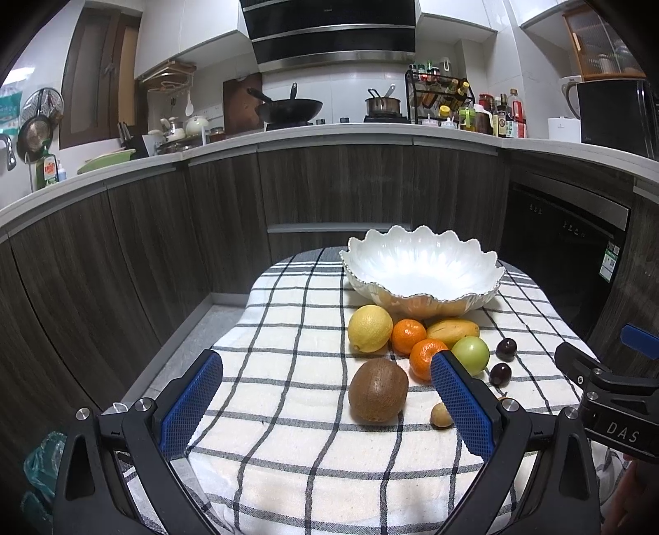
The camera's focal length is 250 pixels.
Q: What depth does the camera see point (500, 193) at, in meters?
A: 0.796 meters, roughly.
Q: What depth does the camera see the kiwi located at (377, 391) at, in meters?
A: 0.204 meters, roughly.
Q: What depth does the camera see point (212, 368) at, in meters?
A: 0.092 meters, roughly.
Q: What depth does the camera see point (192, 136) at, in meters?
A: 1.205 meters, roughly.
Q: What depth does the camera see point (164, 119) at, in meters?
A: 1.061 meters, roughly.
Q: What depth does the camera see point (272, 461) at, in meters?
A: 0.181 meters, roughly.
